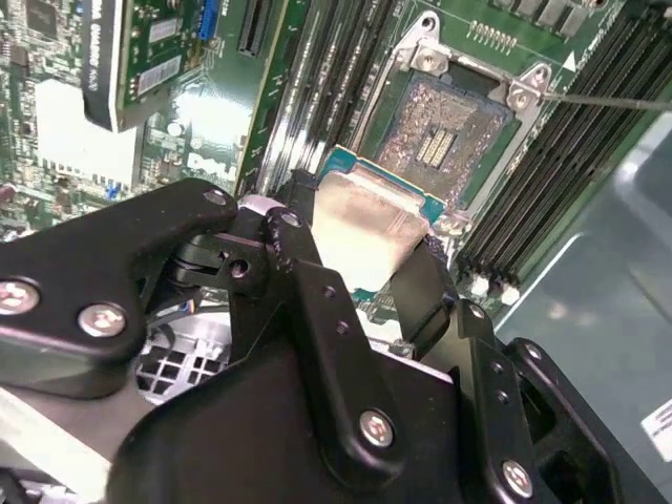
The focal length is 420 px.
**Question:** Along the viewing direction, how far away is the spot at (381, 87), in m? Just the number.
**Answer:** 0.187

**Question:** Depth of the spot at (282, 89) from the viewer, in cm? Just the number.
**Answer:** 18.5

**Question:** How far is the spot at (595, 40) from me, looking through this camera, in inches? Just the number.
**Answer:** 6.9

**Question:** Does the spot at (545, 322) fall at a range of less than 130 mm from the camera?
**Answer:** no

